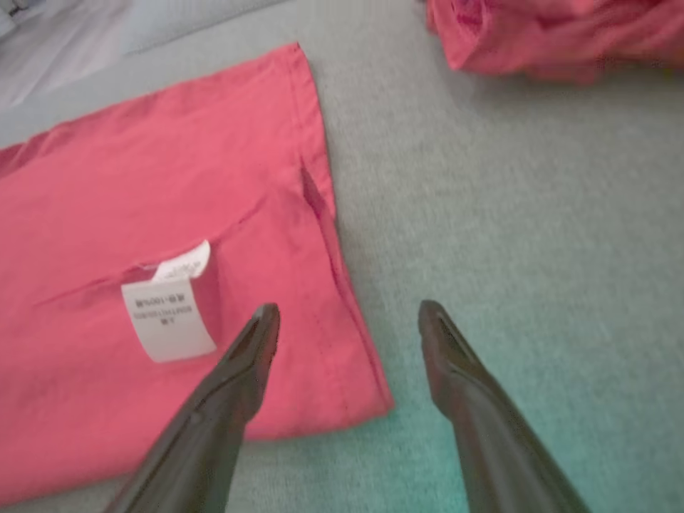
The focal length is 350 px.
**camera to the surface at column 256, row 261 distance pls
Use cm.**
15.0

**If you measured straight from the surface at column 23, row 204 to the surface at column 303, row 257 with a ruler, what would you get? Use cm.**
19.7

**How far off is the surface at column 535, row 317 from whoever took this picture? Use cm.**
12.1

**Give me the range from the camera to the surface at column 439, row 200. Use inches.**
6.0

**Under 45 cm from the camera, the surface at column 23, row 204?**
yes

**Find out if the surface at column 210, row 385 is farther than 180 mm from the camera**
no

